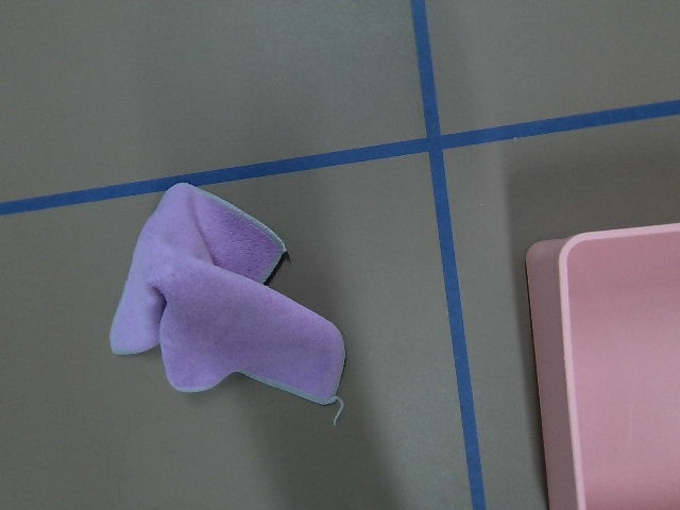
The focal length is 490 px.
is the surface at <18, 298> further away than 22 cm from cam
Yes

